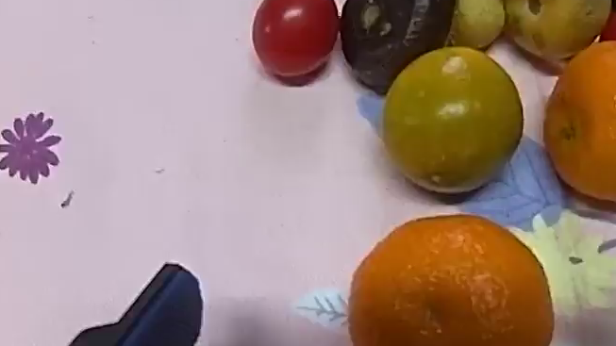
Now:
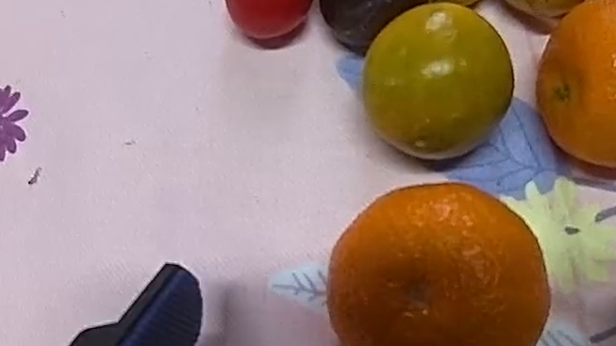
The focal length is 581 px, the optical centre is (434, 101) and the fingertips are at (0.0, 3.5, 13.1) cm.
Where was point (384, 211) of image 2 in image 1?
[402, 240]
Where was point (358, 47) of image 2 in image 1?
[378, 87]
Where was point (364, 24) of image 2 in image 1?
[384, 65]
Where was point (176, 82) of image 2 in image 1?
[205, 115]
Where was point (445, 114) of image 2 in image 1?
[460, 151]
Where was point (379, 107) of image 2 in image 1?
[398, 143]
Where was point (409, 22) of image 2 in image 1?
[427, 65]
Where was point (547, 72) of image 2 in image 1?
[554, 112]
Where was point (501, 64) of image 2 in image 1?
[512, 105]
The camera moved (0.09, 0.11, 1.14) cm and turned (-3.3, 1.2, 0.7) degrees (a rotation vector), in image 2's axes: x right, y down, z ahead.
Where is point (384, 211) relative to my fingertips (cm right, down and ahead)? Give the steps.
Same point in image 1: (402, 240)
Lens distortion: small
Without the rotation = (402, 240) rotated by (3.3, -1.2, -0.7) degrees = (392, 206)
Shift in x = 392 - 384 = 8 px, too small to triangulate
Depth: about 11.2 cm
Right of the camera = (x - centre x) * depth / focal length = (384 - 434) * 11.2 / 581 = -1.0 cm
Down from the camera = (y - centre y) * depth / focal length = (211 - 101) * 11.2 / 581 = 2.1 cm
Offset = (right, down, depth) - fingertips = (-1.0, 2.1, 11.2) - (0.0, 3.5, 13.1) = (-1.0, -1.4, -1.9) cm
Between the fingers? maybe
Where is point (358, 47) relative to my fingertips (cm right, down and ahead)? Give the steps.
Same point in image 1: (378, 87)
Lens distortion: small
Without the rotation = (378, 87) rotated by (3.3, -1.2, -0.7) degrees = (365, 54)
Shift in x = 365 - 358 = 7 px, too small to triangulate
Depth: about 16.7 cm
Right of the camera = (x - centre x) * depth / focal length = (358 - 434) * 16.7 / 581 = -2.2 cm
Down from the camera = (y - centre y) * depth / focal length = (47 - 101) * 16.7 / 581 = -1.6 cm
Offset = (right, down, depth) - fingertips = (-2.2, -1.6, 16.7) - (0.0, 3.5, 13.1) = (-2.2, -5.1, 3.6) cm
Between the fingers? no
